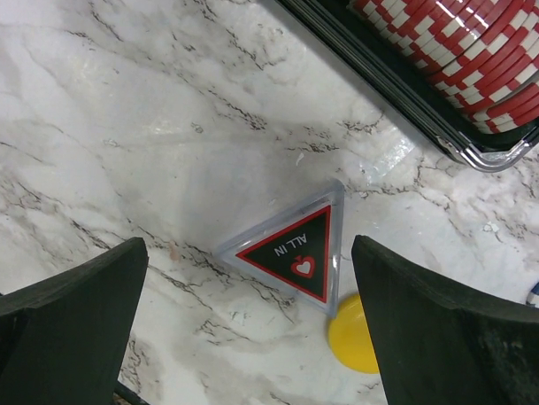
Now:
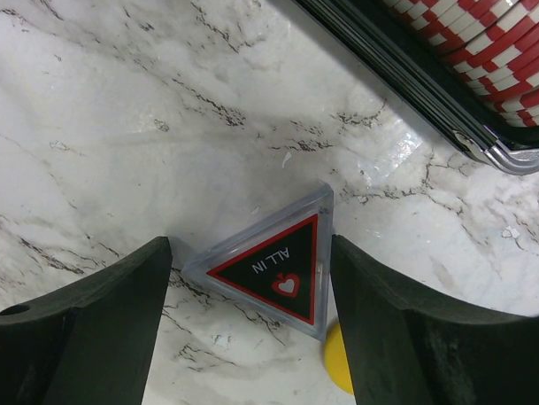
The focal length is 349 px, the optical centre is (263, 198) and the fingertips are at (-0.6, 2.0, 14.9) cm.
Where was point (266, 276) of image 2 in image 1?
[286, 258]
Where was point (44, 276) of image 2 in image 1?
[89, 255]
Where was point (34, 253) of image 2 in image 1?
[83, 234]
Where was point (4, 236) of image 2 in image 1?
[59, 218]
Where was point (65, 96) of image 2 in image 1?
[120, 102]
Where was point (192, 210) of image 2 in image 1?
[219, 200]
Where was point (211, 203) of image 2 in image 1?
[235, 194]
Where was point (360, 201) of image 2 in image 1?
[361, 196]
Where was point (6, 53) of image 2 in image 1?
[75, 67]
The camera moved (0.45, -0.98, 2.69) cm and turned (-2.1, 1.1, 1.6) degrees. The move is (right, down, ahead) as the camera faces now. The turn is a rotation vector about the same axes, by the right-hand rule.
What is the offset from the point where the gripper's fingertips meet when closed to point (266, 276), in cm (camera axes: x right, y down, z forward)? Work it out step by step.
Match in image 1: (286, 258)
Lens distortion: small
With the camera's turn undone = (286, 258) rotated by (2.1, -1.1, -1.6) degrees = (281, 244)
Shift in y = 244 - 276 = -32 px
Pixels from centre = 244 - 198 = 46 px
Depth = (focal length · move down - pixels from centre · move ahead) / shift = (349 · (-0.98) - 46 · 2.69) / (-32) = (-342.02 - 123.74) / (-32) = -465.76 / (-32) = 14.6 cm
Right of the camera = (x - centre x) · depth / focal length = (266 - 263) · 14.6 / 349 = 0.1 cm
Down from the camera = (y - centre y) · depth / focal length = (276 - 198) · 14.6 / 349 = 3.3 cm
Offset = (right, down, depth) - fingertips = (0.1, 3.3, 14.6) - (-0.6, 2.0, 14.9) = (0.7, 1.3, -0.3) cm
If I closed now, would that point be between the fingertips? yes
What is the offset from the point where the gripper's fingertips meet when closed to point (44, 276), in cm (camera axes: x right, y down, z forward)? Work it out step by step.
Match in image 1: (89, 255)
Lens distortion: small
With the camera's turn undone = (89, 255) rotated by (2.1, -1.1, -1.6) degrees = (83, 247)
Shift in x = 83 - 44 = 39 px
Pixels from centre = 83 - 263 = -180 px
Depth = (focal length · move right - pixels from centre · move ahead) / shift = (349 · 0.45 - (-180) · 2.69) / 39 = (157.05 - (-484.2)) / 39 = 641.25 / 39 = 16.4 cm
Right of the camera = (x - centre x) · depth / focal length = (44 - 263) · 16.4 / 349 = -10.3 cm
Down from the camera = (y - centre y) · depth / focal length = (276 - 198) · 16.4 / 349 = 3.7 cm
Offset = (right, down, depth) - fingertips = (-10.3, 3.7, 16.4) - (-0.6, 2.0, 14.9) = (-9.7, 1.7, 1.5) cm
If I closed now, would that point be between the fingertips? no
